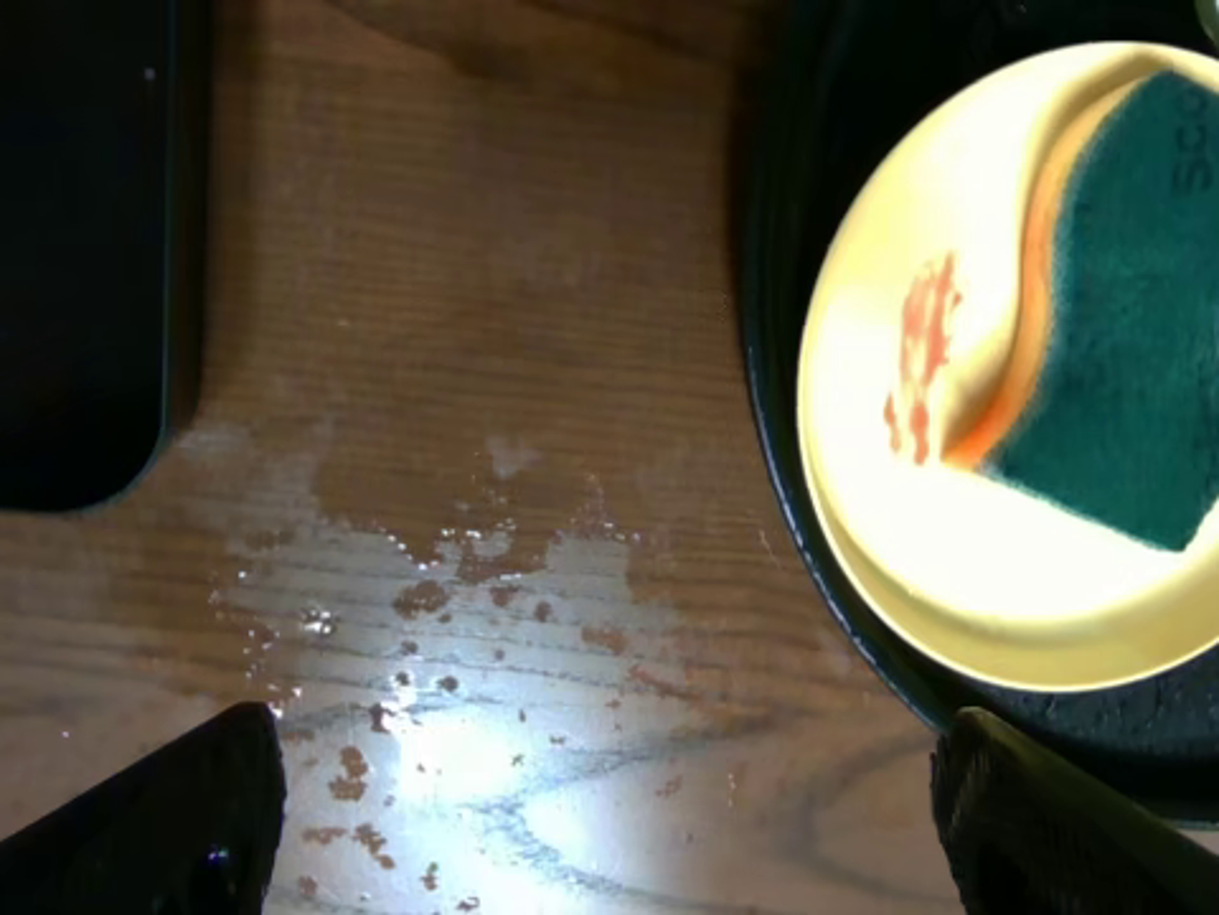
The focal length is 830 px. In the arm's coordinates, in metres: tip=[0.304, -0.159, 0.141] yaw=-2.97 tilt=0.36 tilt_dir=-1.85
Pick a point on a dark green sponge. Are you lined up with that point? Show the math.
Dark green sponge: pixel (1199, 189)
Going straight down, the gripper lands at: (526, 503)
Offset right in the picture ≈ 0.174 m
Offset up in the picture ≈ 0.090 m
Picture right, in the arm's axes = (cos(yaw), sin(yaw)) = (cos(-2.97), sin(-2.97)) = (-0.985, -0.171)
Picture up, in the arm's axes = (-sin(yaw), cos(yaw)) = (0.171, -0.985)
Move = offset right * picture right + offset up * picture up = 0.174 * (-0.985, -0.171) + 0.090 * (0.171, -0.985) = (-0.156, -0.118) m
Goal = tip + move = (0.304, -0.159) + (-0.156, -0.118) = (0.148, -0.277) m
Distance to move = sqrt((-0.156)^2 + (-0.118)^2) = 0.196 m
Lined up (within 0.02 m)? 0.196 >= 0.02, so no
